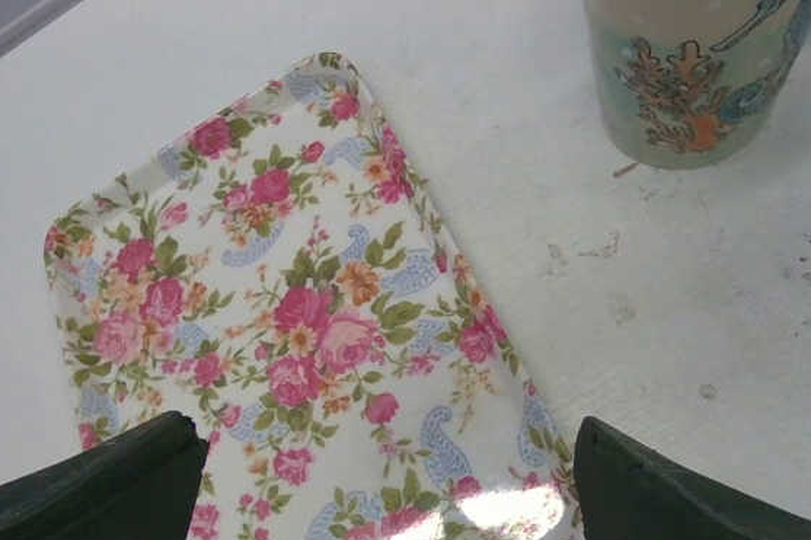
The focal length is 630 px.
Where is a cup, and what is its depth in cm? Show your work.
Pixel: (695, 57)
Edges: (597, 84), (782, 84)
Size in pixels = 782 - 597 = 185 px
Physical size ≈ 6.9 cm
Depth = focal length × physical size / size in pixels = 630 × 6.9 / 185 = 23.5 cm
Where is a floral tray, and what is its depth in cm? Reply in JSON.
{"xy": [275, 309], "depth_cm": 32.4}
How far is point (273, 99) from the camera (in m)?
0.360
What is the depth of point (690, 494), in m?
0.094
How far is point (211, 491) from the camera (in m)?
0.305
